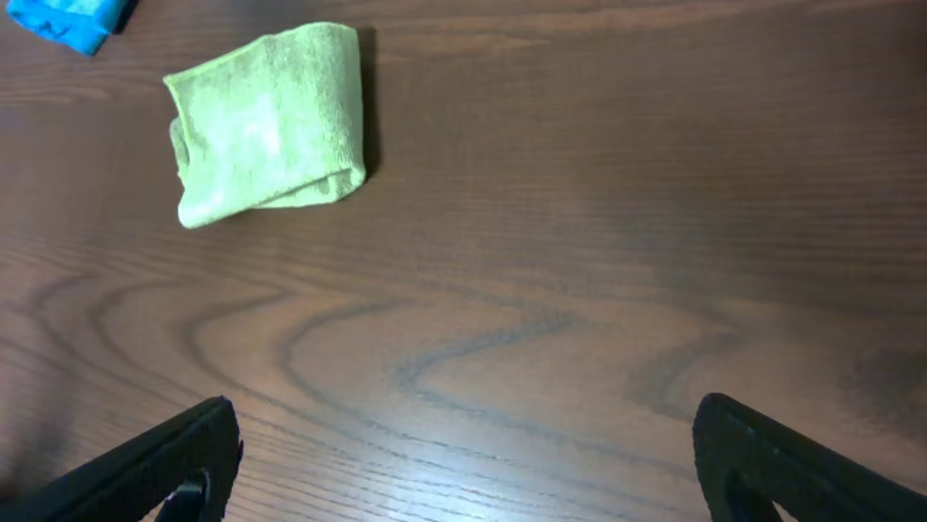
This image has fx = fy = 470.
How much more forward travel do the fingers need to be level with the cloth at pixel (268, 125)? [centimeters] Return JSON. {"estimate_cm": 26.1}
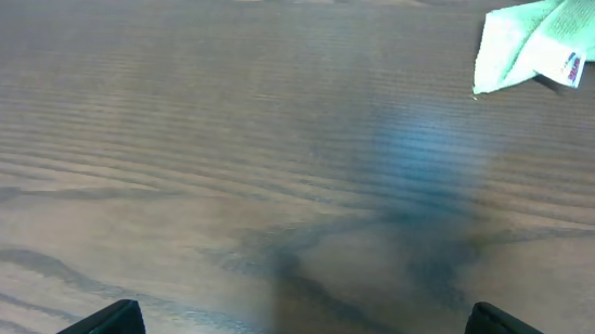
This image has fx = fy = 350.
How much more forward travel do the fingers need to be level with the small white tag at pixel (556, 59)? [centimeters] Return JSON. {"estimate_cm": 18.5}
